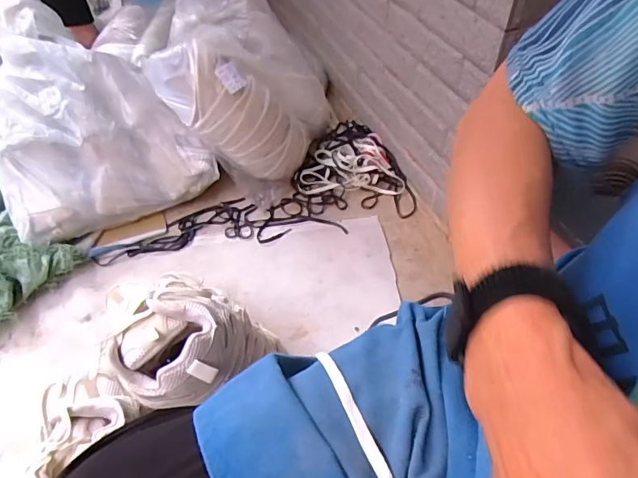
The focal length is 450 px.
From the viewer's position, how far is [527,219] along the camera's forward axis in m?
0.213

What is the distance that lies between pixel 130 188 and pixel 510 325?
930 mm

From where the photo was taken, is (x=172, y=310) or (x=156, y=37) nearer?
(x=172, y=310)

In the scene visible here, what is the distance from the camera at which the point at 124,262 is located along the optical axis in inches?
37.21

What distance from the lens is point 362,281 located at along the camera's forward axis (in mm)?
862

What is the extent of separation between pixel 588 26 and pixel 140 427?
0.359 metres

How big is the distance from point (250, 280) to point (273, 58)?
0.463 metres

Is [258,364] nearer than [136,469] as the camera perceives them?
No

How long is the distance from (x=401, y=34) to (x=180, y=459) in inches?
32.11

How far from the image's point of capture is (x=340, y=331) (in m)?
0.816

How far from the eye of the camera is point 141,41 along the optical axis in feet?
3.985

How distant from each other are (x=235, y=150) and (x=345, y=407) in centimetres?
73.4

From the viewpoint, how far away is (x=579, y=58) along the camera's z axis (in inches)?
8.91

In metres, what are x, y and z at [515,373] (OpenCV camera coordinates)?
(0.073, 0.050, 0.163)

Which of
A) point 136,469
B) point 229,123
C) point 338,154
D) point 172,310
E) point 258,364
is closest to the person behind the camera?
point 136,469

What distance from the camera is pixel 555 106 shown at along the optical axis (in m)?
0.243

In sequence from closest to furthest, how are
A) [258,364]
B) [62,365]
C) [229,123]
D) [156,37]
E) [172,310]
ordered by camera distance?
[258,364] → [172,310] → [62,365] → [229,123] → [156,37]

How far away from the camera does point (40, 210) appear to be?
903 mm

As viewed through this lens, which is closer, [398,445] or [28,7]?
[398,445]

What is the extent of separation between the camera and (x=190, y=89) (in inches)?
36.54

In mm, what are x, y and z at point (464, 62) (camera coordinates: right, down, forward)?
(228, -275, 705)

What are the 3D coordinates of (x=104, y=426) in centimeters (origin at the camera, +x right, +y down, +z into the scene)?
(-23.0, 20.2, 49.2)

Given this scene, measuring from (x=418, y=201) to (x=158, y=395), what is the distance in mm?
691
